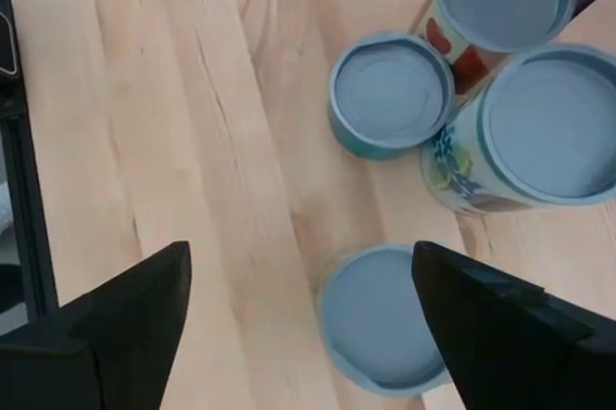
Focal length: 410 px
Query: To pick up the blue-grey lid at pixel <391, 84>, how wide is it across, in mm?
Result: Close to 64 mm.
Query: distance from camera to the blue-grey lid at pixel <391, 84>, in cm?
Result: That's 22 cm.
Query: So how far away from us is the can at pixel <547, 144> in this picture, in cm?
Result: Estimated at 16 cm.
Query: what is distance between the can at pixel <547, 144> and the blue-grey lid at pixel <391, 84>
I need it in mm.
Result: roughly 82 mm
